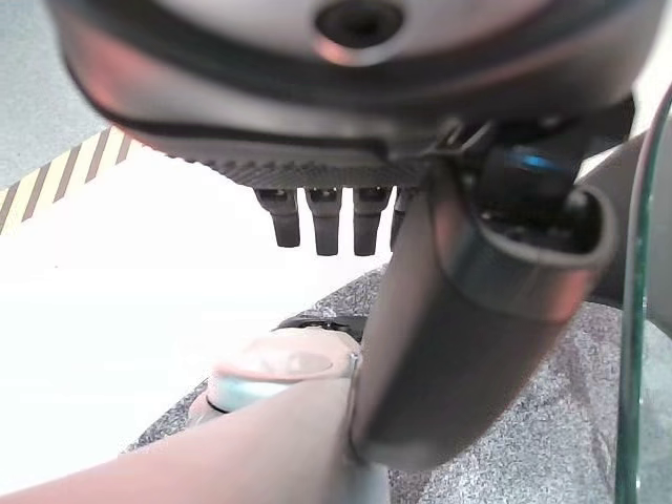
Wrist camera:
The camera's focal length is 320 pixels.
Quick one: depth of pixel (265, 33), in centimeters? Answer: About 4 cm.
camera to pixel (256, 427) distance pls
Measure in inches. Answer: About 3 in.
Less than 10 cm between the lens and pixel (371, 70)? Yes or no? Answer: Yes.
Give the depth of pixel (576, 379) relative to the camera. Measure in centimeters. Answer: About 51 cm.
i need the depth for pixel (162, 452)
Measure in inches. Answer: About 3 in.
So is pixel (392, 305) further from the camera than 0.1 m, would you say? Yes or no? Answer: No.
